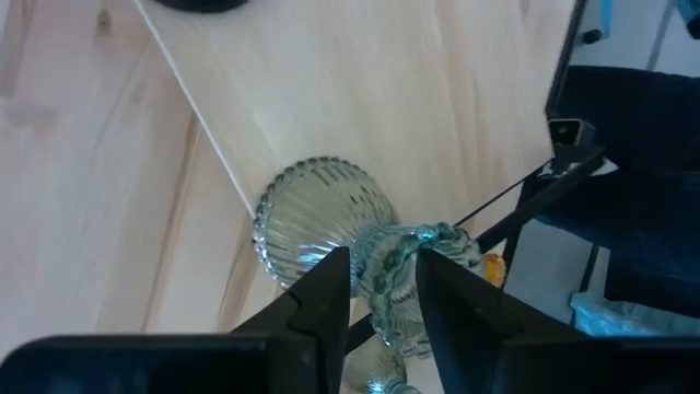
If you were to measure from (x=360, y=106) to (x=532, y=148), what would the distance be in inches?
5.08

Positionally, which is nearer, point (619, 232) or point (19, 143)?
point (19, 143)

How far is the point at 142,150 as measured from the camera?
0.868 feet

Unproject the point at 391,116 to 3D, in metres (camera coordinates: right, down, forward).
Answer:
(0.020, -0.044, 0.186)

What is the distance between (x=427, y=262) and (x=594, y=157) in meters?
0.176

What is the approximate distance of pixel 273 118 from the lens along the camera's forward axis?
0.161 metres

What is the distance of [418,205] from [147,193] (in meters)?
0.207

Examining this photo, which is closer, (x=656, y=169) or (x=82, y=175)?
(x=82, y=175)

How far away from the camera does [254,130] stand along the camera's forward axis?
0.520 ft

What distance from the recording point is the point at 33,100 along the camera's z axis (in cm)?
23.4

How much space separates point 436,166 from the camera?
0.204 meters

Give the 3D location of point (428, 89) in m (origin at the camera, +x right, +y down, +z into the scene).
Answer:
(0.041, -0.061, 0.194)

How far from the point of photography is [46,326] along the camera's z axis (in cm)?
25.6

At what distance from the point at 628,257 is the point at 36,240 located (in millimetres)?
908

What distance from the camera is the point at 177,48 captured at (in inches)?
5.53

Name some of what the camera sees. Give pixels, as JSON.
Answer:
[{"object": "pale green glass holder", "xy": [327, 223]}]

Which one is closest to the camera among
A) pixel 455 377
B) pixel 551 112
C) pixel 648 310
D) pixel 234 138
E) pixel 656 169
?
pixel 455 377

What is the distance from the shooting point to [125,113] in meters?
0.256
